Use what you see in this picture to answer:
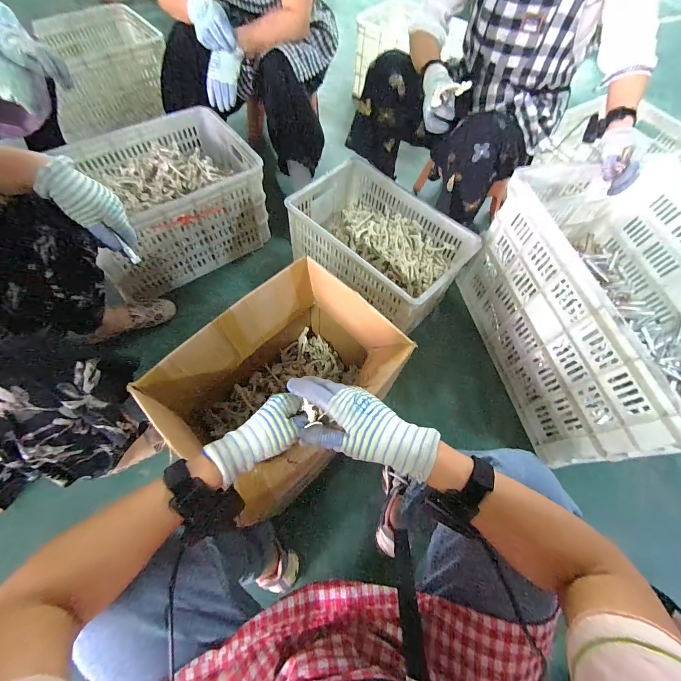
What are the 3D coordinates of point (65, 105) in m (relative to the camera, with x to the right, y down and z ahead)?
(-0.941, -0.803, 1.079)

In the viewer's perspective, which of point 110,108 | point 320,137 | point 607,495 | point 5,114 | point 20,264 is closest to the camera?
point 20,264

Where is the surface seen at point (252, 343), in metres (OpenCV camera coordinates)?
(-0.183, 0.006, 0.654)

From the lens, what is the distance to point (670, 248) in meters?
0.848

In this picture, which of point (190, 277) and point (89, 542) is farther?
point (190, 277)

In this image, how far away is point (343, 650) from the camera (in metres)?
0.372

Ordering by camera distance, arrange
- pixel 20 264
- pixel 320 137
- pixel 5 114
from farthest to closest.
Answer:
pixel 320 137 → pixel 5 114 → pixel 20 264

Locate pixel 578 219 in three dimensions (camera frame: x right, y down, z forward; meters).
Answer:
(0.718, -0.365, 0.950)

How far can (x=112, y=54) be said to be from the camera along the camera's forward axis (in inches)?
43.55

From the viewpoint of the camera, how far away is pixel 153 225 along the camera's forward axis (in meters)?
0.827

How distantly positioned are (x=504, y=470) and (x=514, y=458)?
0.026 m

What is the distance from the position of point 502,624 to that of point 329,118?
6.609ft

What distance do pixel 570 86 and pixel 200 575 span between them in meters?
1.369

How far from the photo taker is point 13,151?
539 millimetres

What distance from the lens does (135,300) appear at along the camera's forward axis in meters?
0.934

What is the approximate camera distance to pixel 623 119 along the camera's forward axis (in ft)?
2.454

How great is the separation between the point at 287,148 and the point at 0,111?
704 mm

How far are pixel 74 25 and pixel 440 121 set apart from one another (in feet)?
4.993

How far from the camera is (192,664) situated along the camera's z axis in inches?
12.88

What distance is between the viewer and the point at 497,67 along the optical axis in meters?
0.829

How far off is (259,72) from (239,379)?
36.63 inches

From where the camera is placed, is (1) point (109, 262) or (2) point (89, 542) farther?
(1) point (109, 262)

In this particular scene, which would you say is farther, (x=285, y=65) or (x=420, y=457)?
(x=285, y=65)
